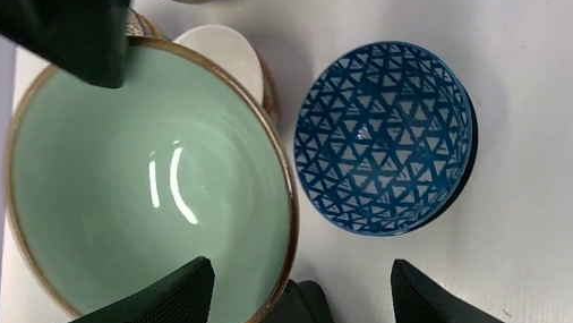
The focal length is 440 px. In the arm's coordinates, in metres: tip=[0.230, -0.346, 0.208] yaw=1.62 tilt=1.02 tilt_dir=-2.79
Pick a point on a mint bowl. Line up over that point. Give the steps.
Mint bowl: pixel (150, 185)
Where the gripper would land: (428, 256)
Error right in the picture ≈ -0.081 m
Error up in the picture ≈ 0.033 m
Picture right, in the arm's axes = (cos(yaw), sin(yaw)) = (cos(1.62), sin(1.62)) = (-0.049, 0.999)
Picture up, in the arm's axes = (-sin(yaw), cos(yaw)) = (-0.999, -0.049)
Move = error right × picture right + error up × picture up = -0.081 × (-0.049, 0.999) + 0.033 × (-0.999, -0.049) = (-0.029, -0.083) m
New position = tip + move = (0.230, -0.346) + (-0.029, -0.083) = (0.201, -0.429) m
Length of the move = √((-0.029)² + (-0.083)²) = 0.088 m
Lined up before the move (within 0.02 m)? 0.088 ≥ 0.02, so no
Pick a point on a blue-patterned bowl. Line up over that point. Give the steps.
Blue-patterned bowl: pixel (387, 134)
Where the gripper would land: (428, 256)
Error right in the picture ≈ -0.023 m
Error up in the picture ≈ 0.086 m
Picture right, in the arm's axes = (cos(yaw), sin(yaw)) = (cos(1.62), sin(1.62)) = (-0.049, 0.999)
Picture up, in the arm's axes = (-sin(yaw), cos(yaw)) = (-0.999, -0.049)
Move = error right × picture right + error up × picture up = -0.023 × (-0.049, 0.999) + 0.086 × (-0.999, -0.049) = (-0.085, -0.027) m
New position = tip + move = (0.230, -0.346) + (-0.085, -0.027) = (0.145, -0.373) m
Length of the move = √((-0.085)² + (-0.027)²) = 0.089 m
Lined up before the move (within 0.02 m)? 0.089 ≥ 0.02, so no
